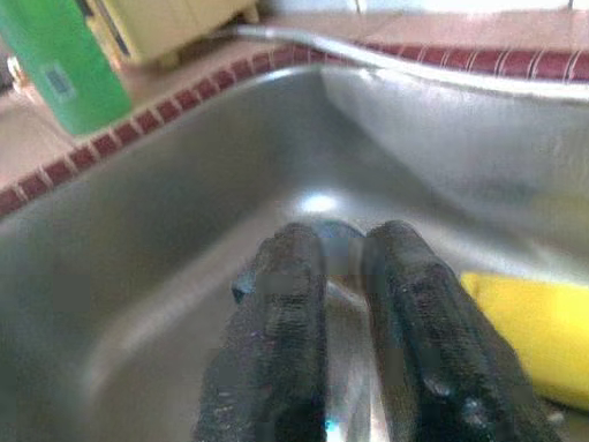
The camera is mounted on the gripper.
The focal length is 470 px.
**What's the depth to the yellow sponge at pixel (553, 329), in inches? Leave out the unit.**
10.2

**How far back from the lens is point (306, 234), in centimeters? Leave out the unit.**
9.1

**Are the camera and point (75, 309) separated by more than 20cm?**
Yes

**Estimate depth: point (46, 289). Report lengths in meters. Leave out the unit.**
0.350

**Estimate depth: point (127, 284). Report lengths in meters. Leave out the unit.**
0.391

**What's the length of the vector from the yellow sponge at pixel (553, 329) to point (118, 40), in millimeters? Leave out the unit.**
412

